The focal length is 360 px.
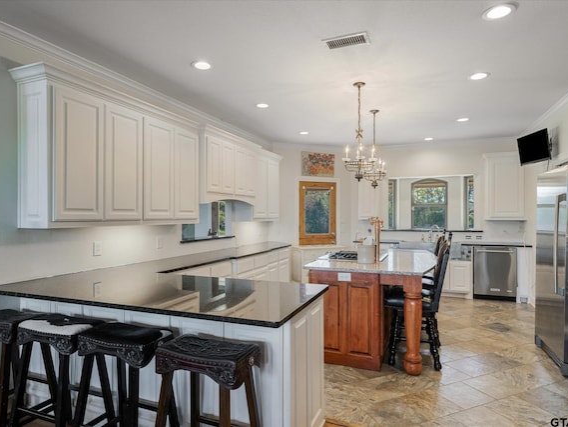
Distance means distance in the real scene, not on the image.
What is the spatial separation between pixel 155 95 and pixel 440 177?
5.38 m

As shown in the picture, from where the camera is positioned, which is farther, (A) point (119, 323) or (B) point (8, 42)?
(B) point (8, 42)

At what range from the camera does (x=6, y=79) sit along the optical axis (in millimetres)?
2467

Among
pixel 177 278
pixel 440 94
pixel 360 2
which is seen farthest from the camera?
pixel 440 94

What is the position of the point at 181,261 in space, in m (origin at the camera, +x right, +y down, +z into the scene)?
(-1.10, 0.51, 3.88)

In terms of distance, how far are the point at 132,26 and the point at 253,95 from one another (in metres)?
1.67

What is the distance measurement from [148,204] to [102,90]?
1.01m

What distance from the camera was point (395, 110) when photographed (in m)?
4.60

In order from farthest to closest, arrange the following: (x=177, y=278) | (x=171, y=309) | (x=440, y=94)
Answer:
(x=440, y=94), (x=177, y=278), (x=171, y=309)

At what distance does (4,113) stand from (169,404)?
221 cm

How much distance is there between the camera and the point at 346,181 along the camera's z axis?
721 cm

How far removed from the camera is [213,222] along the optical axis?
5087 mm

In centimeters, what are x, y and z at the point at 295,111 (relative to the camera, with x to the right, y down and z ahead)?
(15, -130, 462)

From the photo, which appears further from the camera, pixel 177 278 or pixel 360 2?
pixel 177 278

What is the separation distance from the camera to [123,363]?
2.09 metres

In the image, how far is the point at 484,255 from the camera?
602 centimetres

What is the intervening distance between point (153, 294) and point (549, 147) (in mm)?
5046

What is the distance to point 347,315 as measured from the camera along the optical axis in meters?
3.31

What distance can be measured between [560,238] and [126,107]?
3899 mm

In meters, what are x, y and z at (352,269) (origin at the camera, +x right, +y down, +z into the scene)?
(0.62, 0.50, 3.28)

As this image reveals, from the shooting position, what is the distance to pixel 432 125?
5.42 meters

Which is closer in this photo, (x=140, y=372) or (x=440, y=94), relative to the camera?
(x=140, y=372)

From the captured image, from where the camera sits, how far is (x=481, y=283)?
19.9 ft
